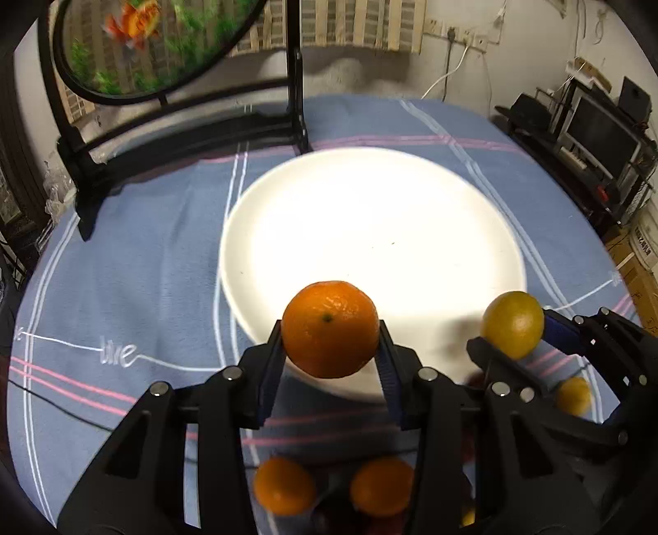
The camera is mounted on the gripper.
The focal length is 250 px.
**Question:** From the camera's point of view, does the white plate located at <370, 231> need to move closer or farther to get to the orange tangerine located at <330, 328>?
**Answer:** Closer.

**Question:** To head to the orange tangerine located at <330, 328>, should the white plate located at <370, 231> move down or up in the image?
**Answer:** Down.

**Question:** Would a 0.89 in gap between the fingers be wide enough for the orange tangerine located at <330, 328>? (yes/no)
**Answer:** No.

